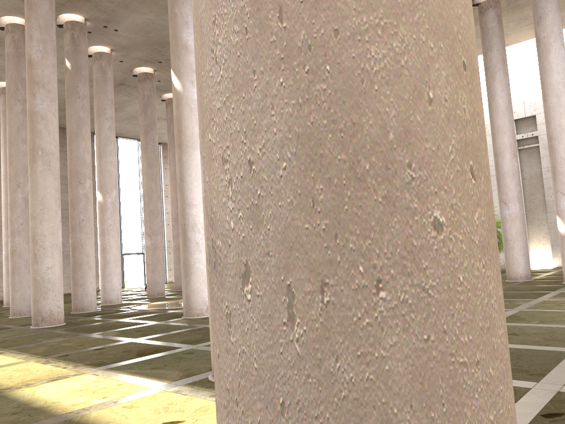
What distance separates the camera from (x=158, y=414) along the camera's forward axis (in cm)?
481

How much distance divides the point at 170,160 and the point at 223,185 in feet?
84.4

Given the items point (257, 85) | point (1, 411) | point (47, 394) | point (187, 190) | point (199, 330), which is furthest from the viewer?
point (187, 190)

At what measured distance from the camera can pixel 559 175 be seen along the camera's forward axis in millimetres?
15254

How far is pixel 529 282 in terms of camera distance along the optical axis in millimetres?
16444

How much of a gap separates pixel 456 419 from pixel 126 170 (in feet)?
116

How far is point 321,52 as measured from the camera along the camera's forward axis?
1.06 metres

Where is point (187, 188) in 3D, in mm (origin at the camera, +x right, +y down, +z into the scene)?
(-2545, -627, 13084)

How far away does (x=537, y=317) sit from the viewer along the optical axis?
908 centimetres

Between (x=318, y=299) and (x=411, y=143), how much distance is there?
0.39 m

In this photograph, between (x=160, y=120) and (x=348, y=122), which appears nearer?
(x=348, y=122)

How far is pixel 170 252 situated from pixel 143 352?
28.6 meters

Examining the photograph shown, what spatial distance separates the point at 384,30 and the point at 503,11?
21680 millimetres

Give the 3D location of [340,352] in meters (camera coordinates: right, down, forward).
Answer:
(0.12, 0.29, 1.01)

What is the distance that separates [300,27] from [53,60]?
49.1 ft

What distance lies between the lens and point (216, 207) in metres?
1.22

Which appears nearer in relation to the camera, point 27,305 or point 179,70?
point 179,70

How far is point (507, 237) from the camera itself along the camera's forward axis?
1739 cm

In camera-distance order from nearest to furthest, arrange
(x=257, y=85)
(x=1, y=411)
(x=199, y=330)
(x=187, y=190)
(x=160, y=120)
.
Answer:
(x=257, y=85)
(x=1, y=411)
(x=199, y=330)
(x=187, y=190)
(x=160, y=120)

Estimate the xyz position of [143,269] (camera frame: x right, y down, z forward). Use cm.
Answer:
(-981, 408, 3459)

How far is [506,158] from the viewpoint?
57.3ft

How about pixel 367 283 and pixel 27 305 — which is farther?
pixel 27 305

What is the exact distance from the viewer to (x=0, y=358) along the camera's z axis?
866 centimetres
